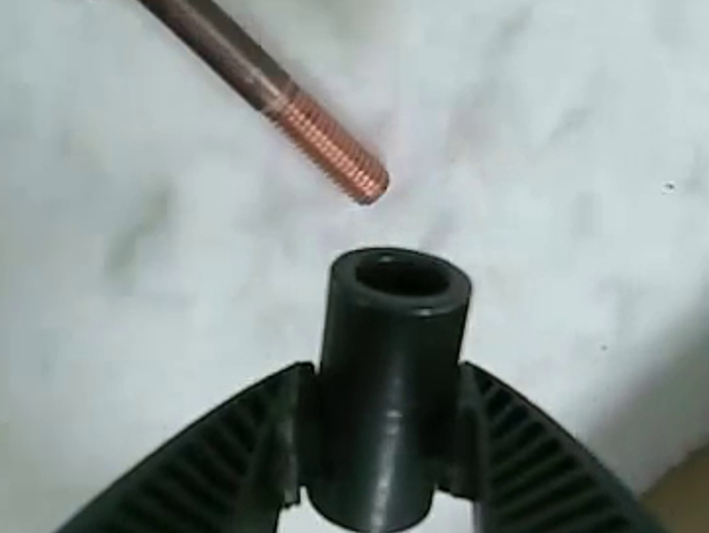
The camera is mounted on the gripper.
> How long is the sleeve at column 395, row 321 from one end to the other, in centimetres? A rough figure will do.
approximately 4 cm
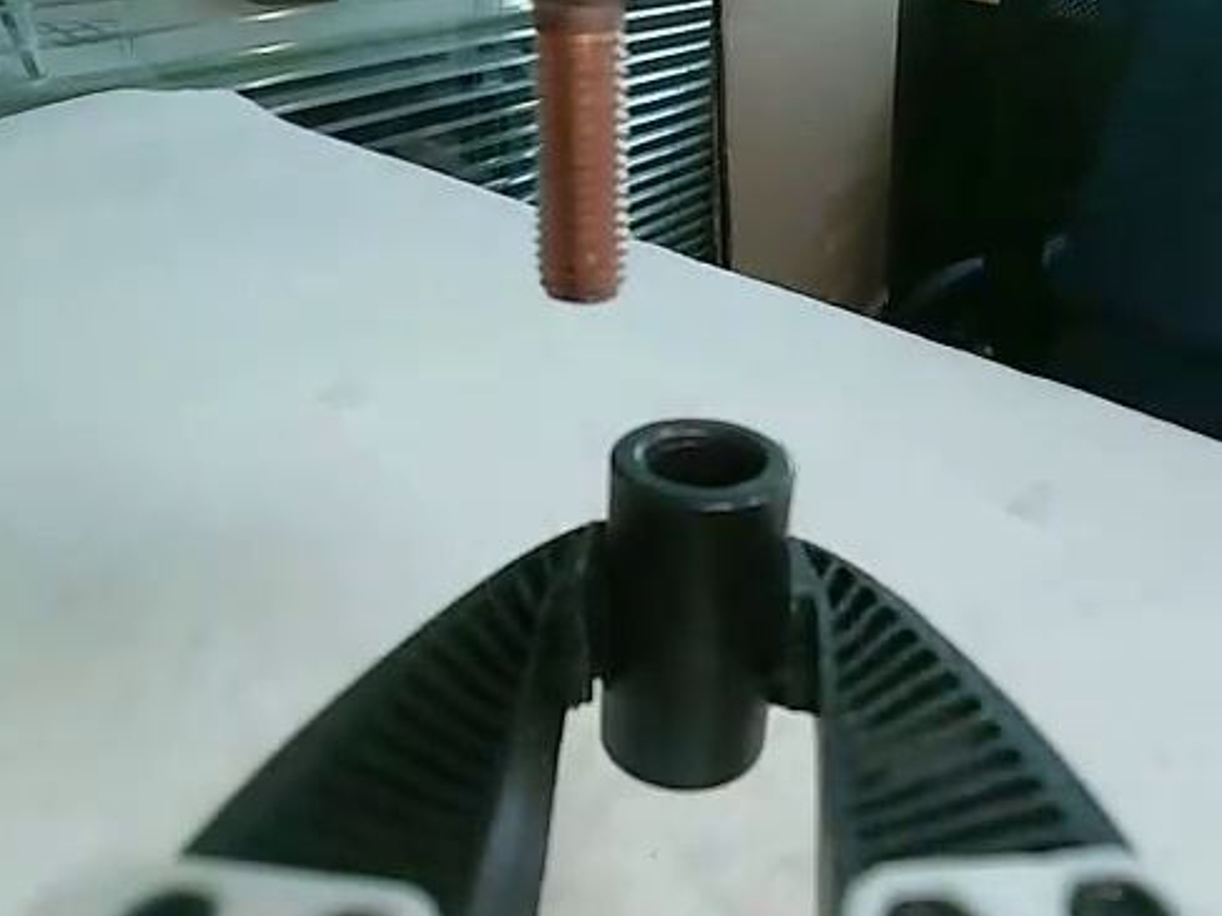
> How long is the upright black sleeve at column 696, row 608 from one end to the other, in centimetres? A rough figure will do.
approximately 4 cm
